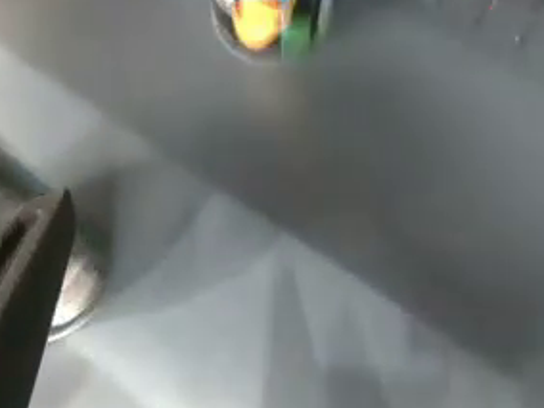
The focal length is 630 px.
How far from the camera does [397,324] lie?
11.64 inches

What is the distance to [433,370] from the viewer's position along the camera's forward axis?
11.16 inches

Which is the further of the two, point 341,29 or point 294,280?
point 341,29

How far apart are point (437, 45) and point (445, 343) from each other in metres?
0.187

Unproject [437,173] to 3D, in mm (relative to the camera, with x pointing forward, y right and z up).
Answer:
(339, 89, 16)

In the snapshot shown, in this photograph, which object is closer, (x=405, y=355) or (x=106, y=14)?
(x=405, y=355)

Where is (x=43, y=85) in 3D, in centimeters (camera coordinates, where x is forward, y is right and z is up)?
(37.8, -13.7, 7.1)

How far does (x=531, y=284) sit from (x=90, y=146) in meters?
0.245

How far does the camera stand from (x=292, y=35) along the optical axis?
36.4 cm

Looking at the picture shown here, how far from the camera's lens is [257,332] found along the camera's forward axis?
296 mm

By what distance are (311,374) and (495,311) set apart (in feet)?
0.308

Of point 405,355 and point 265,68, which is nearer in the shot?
point 405,355

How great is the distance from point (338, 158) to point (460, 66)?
99mm

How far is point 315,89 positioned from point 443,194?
0.098m

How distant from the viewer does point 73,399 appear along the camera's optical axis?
28.1cm

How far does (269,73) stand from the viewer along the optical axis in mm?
378

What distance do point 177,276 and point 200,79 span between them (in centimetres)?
12.9

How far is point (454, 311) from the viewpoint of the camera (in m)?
0.298

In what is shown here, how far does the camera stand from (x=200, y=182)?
1.115ft

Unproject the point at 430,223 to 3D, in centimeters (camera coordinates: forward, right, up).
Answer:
(32.3, 8.2, -1.0)

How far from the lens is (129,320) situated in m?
0.300
